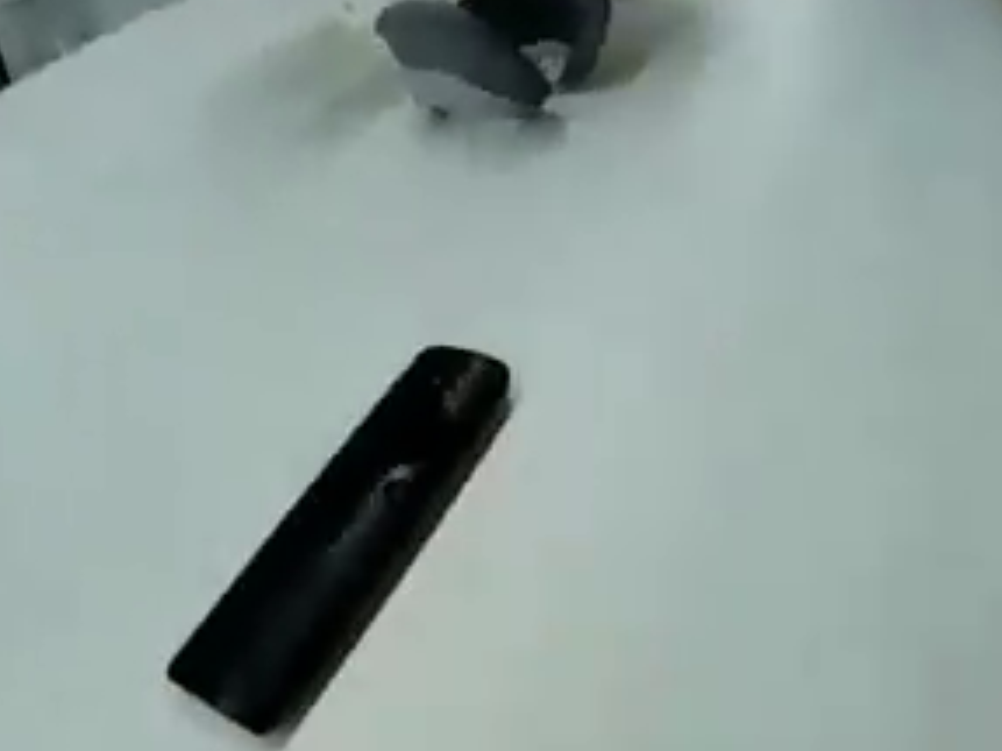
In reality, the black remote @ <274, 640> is 3.9 cm wide.
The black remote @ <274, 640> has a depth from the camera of 19.9 cm.
